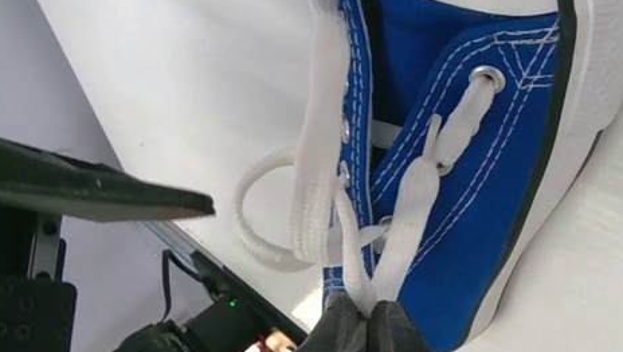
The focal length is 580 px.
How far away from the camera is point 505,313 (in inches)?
10.58

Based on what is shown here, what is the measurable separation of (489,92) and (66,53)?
0.587 meters

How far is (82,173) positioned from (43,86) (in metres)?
0.571

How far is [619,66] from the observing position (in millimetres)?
146

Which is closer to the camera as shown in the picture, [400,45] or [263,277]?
[400,45]

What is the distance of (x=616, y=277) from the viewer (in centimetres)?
20.0

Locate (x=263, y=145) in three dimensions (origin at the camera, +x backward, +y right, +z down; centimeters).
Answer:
(-38.6, -2.9, -1.9)

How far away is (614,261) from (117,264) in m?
0.774

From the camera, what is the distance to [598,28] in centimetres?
13.4

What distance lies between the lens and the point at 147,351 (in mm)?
558

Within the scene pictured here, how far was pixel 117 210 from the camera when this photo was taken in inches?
7.72

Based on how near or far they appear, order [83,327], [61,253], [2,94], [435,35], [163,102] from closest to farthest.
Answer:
1. [435,35]
2. [61,253]
3. [163,102]
4. [2,94]
5. [83,327]

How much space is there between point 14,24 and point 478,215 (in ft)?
2.046

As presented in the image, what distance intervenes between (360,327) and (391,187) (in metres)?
0.080

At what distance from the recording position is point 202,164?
50.8 cm

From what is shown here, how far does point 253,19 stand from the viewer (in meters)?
0.310

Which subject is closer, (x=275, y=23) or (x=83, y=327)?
(x=275, y=23)

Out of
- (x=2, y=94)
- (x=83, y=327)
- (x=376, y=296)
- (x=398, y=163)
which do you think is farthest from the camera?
(x=83, y=327)

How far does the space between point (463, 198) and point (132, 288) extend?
79.4 centimetres

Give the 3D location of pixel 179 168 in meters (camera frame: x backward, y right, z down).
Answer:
(-0.568, -0.122, -0.006)

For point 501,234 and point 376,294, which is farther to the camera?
point 501,234

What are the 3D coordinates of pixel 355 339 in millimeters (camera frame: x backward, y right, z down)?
(-106, 8, 31)

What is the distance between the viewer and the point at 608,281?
0.205m
